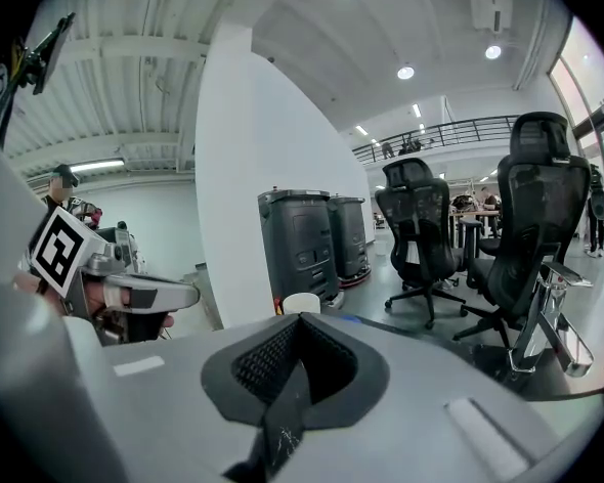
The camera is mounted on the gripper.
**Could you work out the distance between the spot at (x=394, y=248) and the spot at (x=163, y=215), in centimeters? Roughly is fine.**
About 434 cm apart.

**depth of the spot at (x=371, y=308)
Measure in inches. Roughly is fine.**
Maybe 49 in.

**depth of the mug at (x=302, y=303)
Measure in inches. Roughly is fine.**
13 in or so.

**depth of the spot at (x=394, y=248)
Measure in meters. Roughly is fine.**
Estimated at 1.12 m.

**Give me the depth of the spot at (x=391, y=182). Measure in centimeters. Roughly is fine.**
About 90 cm from the camera.

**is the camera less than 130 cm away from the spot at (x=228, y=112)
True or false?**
True.

